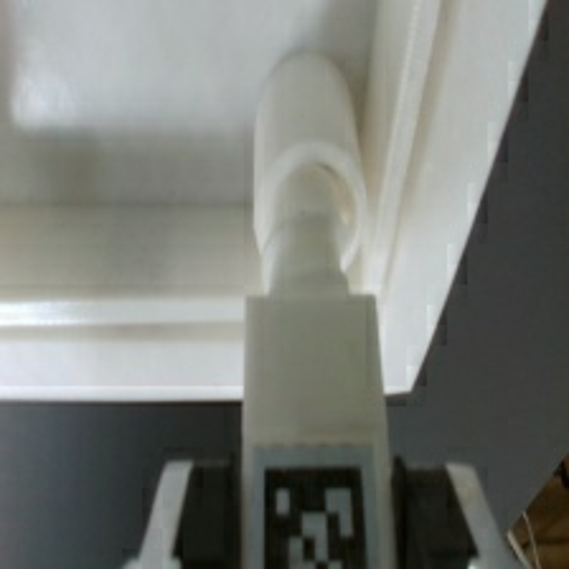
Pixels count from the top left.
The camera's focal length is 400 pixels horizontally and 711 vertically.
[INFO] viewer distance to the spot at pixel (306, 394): 76mm
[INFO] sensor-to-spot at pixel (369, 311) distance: 80mm
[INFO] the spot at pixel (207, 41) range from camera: 115mm
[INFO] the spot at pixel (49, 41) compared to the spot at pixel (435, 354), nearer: the spot at pixel (49, 41)
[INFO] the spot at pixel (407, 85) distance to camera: 102mm
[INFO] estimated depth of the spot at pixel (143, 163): 131mm
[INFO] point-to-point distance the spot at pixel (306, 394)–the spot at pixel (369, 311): 16mm
